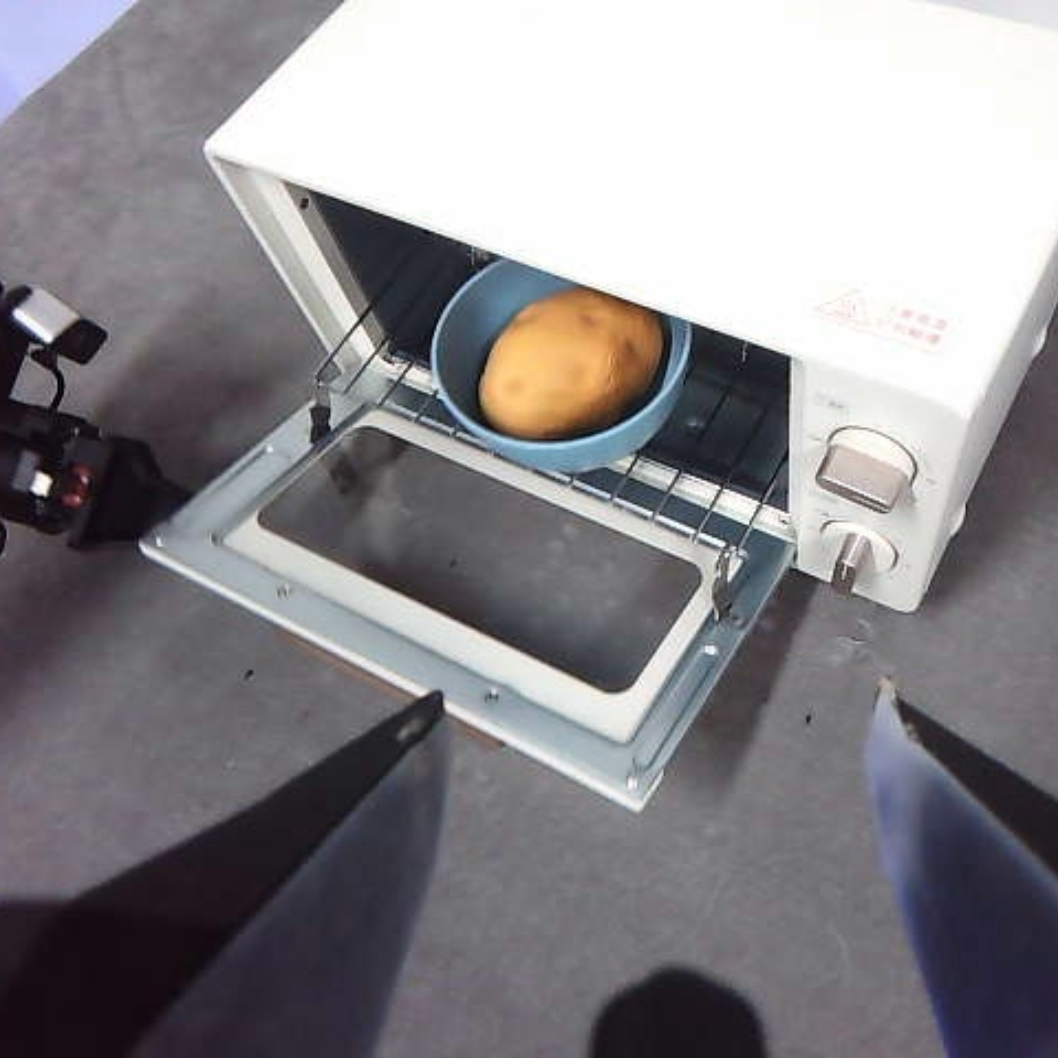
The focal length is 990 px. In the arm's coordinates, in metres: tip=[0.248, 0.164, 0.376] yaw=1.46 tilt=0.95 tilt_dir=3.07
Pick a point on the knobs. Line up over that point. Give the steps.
Knobs: pixel (862, 468)
Where the gripper would land: (698, 1033)
Gap right in the picture ≈ 0.069 m
Gap up in the picture ≈ 0.178 m
Picture right, in the arm's axes = (cos(yaw), sin(yaw)) = (cos(1.46), sin(1.46)) = (0.111, 0.994)
Picture up, in the arm's axes = (-sin(yaw), cos(yaw)) = (-0.994, 0.111)
Move = gap right * picture right + gap up * picture up = 0.069 * (0.111, 0.994) + 0.178 * (-0.994, 0.111) = (-0.169, 0.088) m
Target = tip + move = (0.248, 0.164) + (-0.169, 0.088) = (0.079, 0.252) m
Distance to move = sqrt((-0.169)^2 + 0.088^2) = 0.191 m
Lined up before the move (within 0.02 m)? 0.191 >= 0.02, so no
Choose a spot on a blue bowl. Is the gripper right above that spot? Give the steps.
Blue bowl: pixel (567, 455)
Where the gripper would land: (698, 1033)
Gap right in the picture ≈ -0.051 m
Gap up in the picture ≈ 0.203 m
Picture right, in the arm's axes = (cos(yaw), sin(yaw)) = (cos(1.46), sin(1.46)) = (0.111, 0.994)
Picture up, in the arm's axes = (-sin(yaw), cos(yaw)) = (-0.994, 0.111)
Move = gap right * picture right + gap up * picture up = -0.051 * (0.111, 0.994) + 0.203 * (-0.994, 0.111) = (-0.207, -0.028) m
Target = tip + move = (0.248, 0.164) + (-0.207, -0.028) = (0.041, 0.136) m
Distance to move = sqrt((-0.207)^2 + (-0.028)^2) = 0.209 m
Lined up (within 0.02 m)? 0.209 >= 0.02, so no
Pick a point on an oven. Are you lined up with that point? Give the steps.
Oven: pixel (686, 265)
Where the gripper would land: (698, 1033)
Gap right in the picture ≈ 0.003 m
Gap up in the picture ≈ 0.240 m
Picture right, in the arm's axes = (cos(yaw), sin(yaw)) = (cos(1.46), sin(1.46)) = (0.111, 0.994)
Picture up, in the arm's axes = (-sin(yaw), cos(yaw)) = (-0.994, 0.111)
Move = gap right * picture right + gap up * picture up = 0.003 * (0.111, 0.994) + 0.240 * (-0.994, 0.111) = (-0.238, 0.030) m
Target = tip + move = (0.248, 0.164) + (-0.238, 0.030) = (0.010, 0.194) m
Distance to move = sqrt((-0.238)^2 + 0.030^2) = 0.240 m
Lined up (within 0.02 m)? 0.240 >= 0.02, so no
